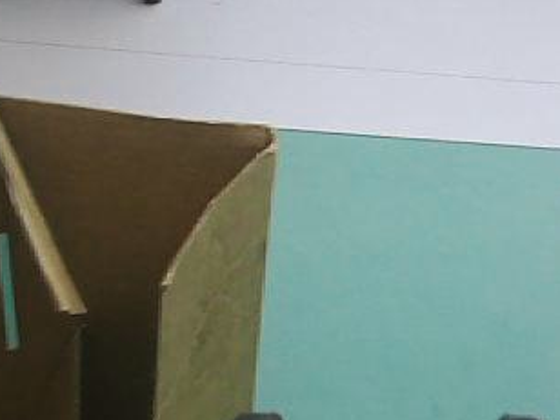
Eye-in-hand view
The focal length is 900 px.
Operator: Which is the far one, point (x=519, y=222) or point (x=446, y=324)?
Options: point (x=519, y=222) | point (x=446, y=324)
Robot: point (x=519, y=222)
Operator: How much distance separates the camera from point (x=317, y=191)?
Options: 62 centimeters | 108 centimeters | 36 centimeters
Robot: 62 centimeters
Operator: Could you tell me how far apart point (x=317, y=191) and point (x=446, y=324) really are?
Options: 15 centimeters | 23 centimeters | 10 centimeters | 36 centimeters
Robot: 15 centimeters
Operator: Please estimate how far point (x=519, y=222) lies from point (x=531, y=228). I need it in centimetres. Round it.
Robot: 1 centimeter
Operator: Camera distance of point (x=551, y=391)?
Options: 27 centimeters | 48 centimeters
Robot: 48 centimeters
